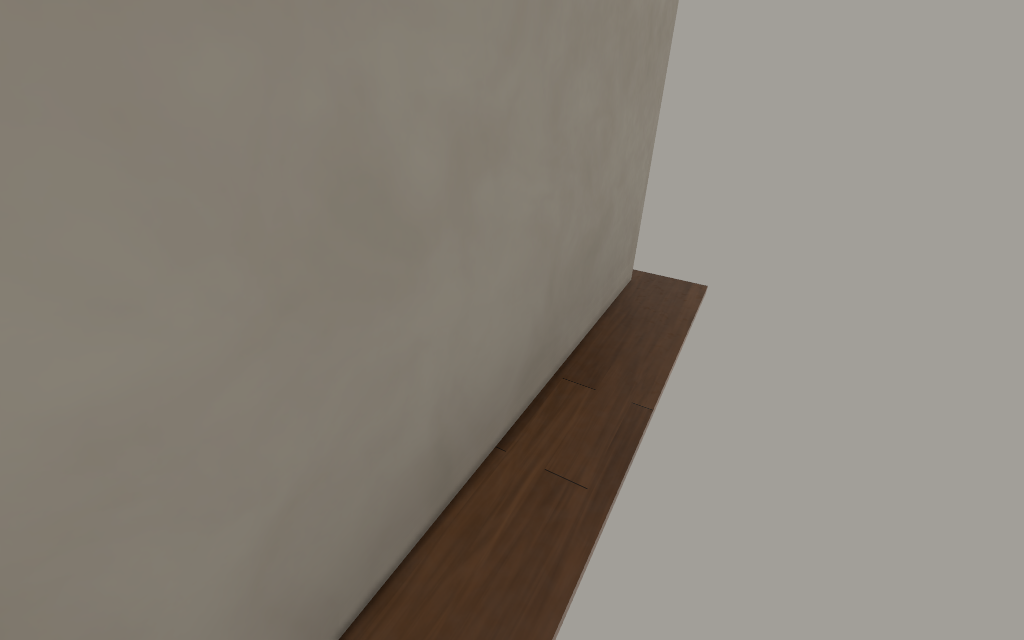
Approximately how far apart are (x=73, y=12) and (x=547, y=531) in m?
1.25

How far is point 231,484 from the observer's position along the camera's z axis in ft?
2.03

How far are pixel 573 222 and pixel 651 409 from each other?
730 mm

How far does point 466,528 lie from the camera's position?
1.18 m

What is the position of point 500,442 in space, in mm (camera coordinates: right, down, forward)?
(-38, 404, 1449)

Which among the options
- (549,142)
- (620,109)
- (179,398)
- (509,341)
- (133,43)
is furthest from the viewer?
(620,109)

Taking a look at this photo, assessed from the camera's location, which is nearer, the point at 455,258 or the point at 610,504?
the point at 455,258

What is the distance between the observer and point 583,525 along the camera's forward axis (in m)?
1.20

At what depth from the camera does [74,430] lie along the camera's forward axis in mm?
445

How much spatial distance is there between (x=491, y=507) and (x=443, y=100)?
102.9 cm

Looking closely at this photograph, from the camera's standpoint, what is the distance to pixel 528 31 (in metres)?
0.96

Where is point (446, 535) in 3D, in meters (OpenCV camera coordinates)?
(-0.174, 0.571, 1.164)

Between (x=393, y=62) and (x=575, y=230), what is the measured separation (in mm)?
965

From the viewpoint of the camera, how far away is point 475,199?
3.131ft

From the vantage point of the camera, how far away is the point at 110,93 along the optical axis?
401 millimetres

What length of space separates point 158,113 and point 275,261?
200mm

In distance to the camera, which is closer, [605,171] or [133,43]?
[133,43]

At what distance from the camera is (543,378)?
65.71 inches

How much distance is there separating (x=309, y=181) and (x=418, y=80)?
0.877 ft

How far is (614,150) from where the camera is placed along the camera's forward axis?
167.4 centimetres

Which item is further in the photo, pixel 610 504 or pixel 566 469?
pixel 566 469

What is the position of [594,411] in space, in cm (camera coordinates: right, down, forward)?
(29.8, 33.0, 158.5)

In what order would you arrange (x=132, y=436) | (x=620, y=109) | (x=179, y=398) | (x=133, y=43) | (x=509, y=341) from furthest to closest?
1. (x=620, y=109)
2. (x=509, y=341)
3. (x=179, y=398)
4. (x=132, y=436)
5. (x=133, y=43)
